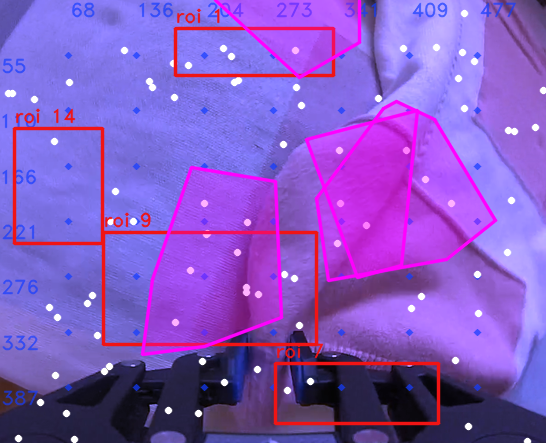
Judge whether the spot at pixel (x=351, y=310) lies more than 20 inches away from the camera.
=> No
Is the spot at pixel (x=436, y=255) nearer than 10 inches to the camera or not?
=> Yes
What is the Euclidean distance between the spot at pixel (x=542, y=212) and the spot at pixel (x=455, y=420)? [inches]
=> ~14.1 inches
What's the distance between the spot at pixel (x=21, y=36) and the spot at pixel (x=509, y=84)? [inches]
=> ~16.4 inches
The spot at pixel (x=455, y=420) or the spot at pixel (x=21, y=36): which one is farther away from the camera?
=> The spot at pixel (x=21, y=36)
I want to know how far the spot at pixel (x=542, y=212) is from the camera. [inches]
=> ~11.7 inches
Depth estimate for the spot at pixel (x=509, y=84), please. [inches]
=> ~11.1 inches
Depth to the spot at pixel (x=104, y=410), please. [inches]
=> ~2.5 inches
